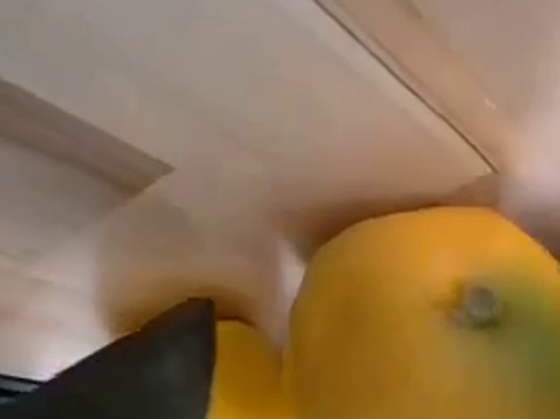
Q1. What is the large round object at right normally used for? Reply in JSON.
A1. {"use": "eating"}

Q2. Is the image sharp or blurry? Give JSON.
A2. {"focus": "blurry"}

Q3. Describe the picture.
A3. A large yellow-orange fruit with a stem nub and a greenish patch sits in front of pale panels, with another yellow object partly hidden behind a dark gripper finger.

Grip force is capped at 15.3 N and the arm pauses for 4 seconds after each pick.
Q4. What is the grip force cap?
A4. 15.3 N

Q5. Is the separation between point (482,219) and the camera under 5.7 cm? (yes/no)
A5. no

